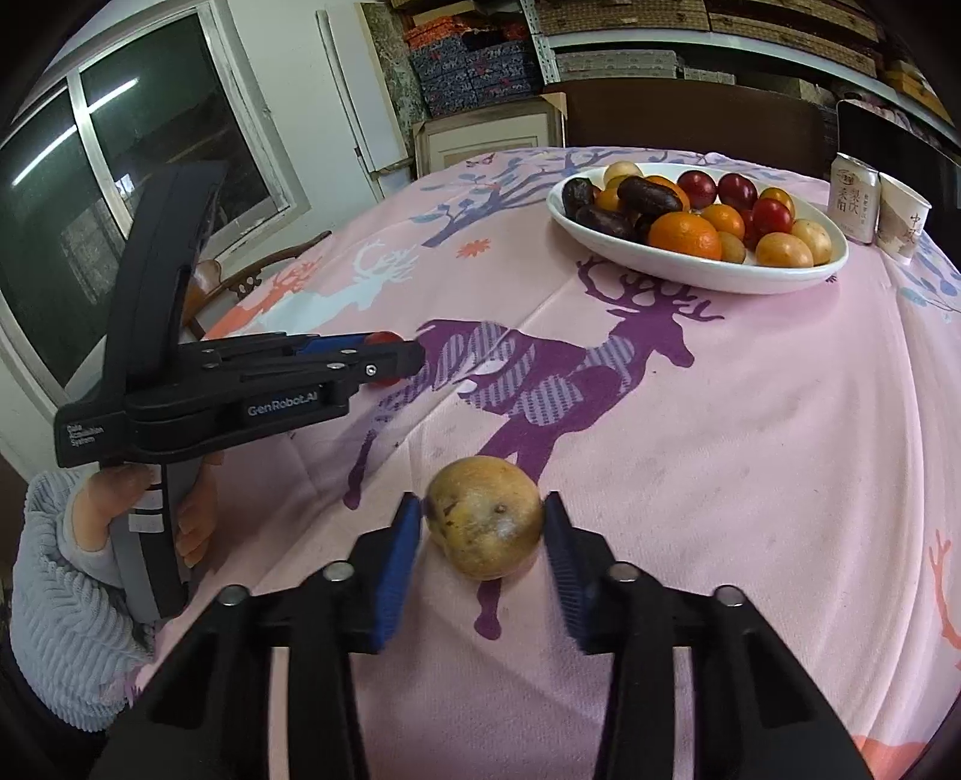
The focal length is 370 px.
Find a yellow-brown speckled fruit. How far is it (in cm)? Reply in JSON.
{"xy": [484, 516], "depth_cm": 10.7}
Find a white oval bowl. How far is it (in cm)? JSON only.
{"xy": [691, 273], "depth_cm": 17.8}
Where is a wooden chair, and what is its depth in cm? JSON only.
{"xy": [253, 278], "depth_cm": 92.0}
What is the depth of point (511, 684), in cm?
9.8
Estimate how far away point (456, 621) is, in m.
0.118
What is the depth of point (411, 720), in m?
0.094
